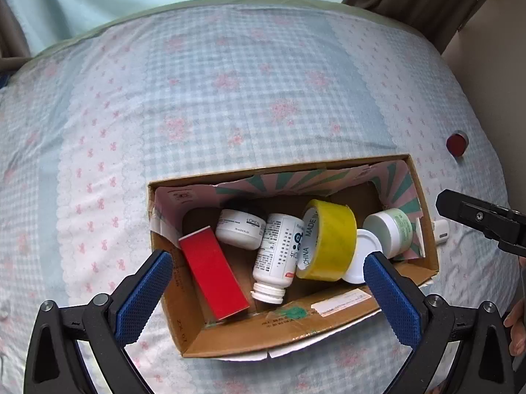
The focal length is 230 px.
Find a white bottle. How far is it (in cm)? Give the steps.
Pixel: (274, 270)
Edges: (257, 253), (296, 263)
Apparent size = sqrt((296 - 257)^2 + (263 - 253)^2) = 40 px
Actual size: about 4.6 cm
Depth = focal length * actual size / apparent size = 230 * 4.6 / 40 = 26.4 cm
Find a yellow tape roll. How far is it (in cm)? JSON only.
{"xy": [327, 245], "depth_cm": 21.6}
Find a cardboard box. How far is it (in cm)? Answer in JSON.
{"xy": [266, 326], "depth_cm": 20.8}
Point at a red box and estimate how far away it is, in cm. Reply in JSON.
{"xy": [202, 252], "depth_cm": 23.9}
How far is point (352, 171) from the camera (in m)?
0.254
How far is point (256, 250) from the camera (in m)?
0.283
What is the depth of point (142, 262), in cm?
25.7
